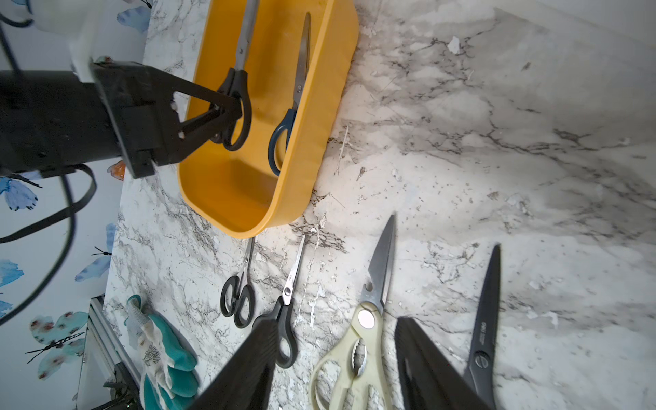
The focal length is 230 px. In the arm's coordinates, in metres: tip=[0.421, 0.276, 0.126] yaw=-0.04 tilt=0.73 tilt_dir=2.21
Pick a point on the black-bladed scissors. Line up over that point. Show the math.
Black-bladed scissors: pixel (285, 125)
Where the gripper would land: (398, 278)
Error right in the image ≈ -0.109 m
Error up in the image ≈ 0.138 m
Image right, in the arm's axes = (cos(yaw), sin(yaw)) = (cos(-0.04), sin(-0.04)) = (0.999, -0.040)
Image up, in the arm's axes = (-sin(yaw), cos(yaw)) = (0.040, 0.999)
Move = error right * image right + error up * image up = -0.109 * (0.999, -0.040) + 0.138 * (0.040, 0.999) = (-0.103, 0.142) m
Target = tip + move = (0.421, 0.276) + (-0.103, 0.142) = (0.318, 0.418) m
Distance to move = sqrt((-0.103)^2 + 0.142^2) = 0.175 m
Lined up before moving (within 0.02 m)? 0.175 >= 0.02, so no
